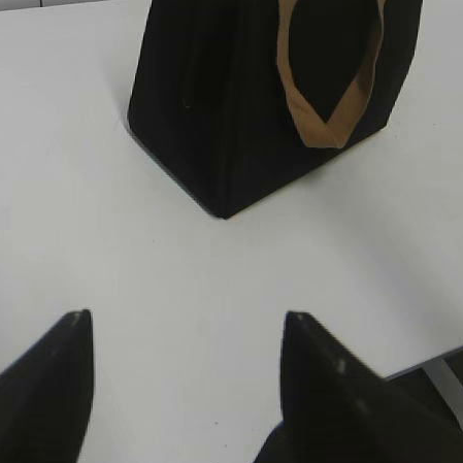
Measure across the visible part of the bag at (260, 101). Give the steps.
True size ≈ 26.9 cm
Endpoints: (130, 101), (396, 101)
Size in the image = 396 − 130 = 266 px
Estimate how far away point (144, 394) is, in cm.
34.7
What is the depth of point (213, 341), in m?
0.376
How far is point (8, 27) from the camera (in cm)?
61.0
